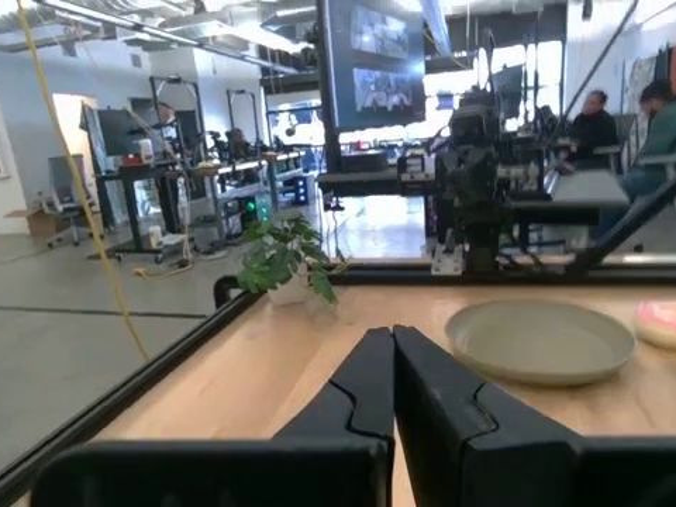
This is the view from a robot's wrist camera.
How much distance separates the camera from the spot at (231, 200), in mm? 4289 millimetres.
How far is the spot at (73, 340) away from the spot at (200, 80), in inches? 127.1 inches.
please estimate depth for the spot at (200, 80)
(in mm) 4833 millimetres.
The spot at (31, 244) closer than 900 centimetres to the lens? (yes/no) Yes.
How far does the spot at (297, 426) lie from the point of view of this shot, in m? 0.061 metres.
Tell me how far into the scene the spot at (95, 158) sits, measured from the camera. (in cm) 409.6 centimetres.
